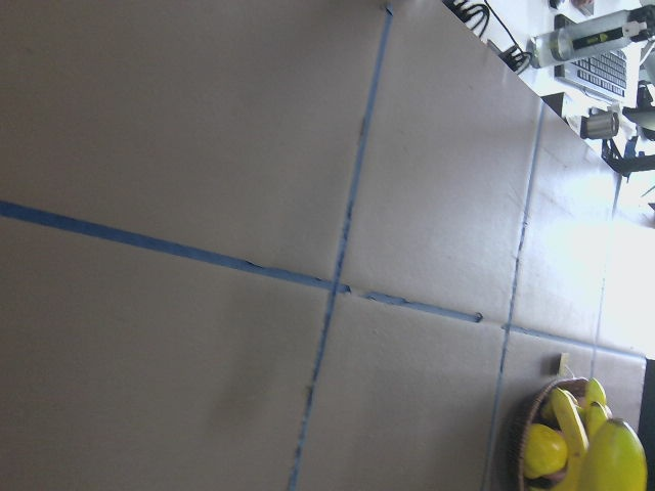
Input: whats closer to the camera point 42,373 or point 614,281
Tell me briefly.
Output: Point 42,373, I think.
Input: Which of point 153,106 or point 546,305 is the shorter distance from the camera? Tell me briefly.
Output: Point 153,106 is nearer the lens.
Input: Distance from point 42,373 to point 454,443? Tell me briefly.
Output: Close to 550 millimetres.
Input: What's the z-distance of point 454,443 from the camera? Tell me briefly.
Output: Looks like 680 millimetres.
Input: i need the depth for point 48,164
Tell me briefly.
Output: Depth: 331 millimetres.
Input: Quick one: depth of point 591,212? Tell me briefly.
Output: That's 994 millimetres.
